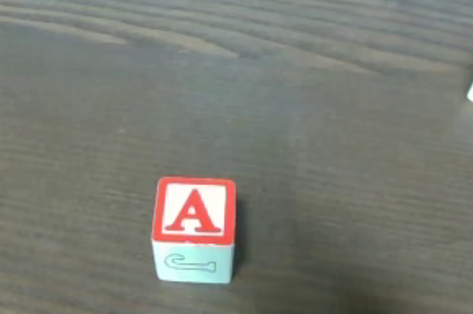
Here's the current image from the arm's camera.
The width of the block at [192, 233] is 3.0cm.
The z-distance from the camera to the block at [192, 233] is 19.3cm.
